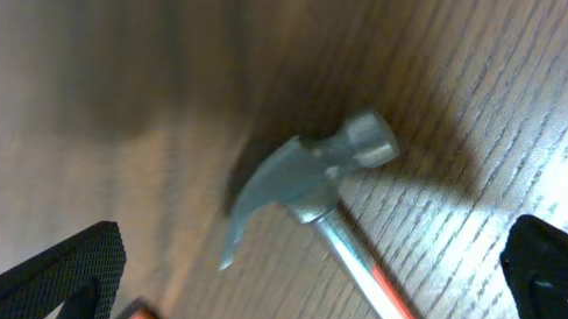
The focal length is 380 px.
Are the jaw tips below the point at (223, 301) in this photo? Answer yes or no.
no
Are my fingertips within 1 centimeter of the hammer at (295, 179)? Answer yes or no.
no
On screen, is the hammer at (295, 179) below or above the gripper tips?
above
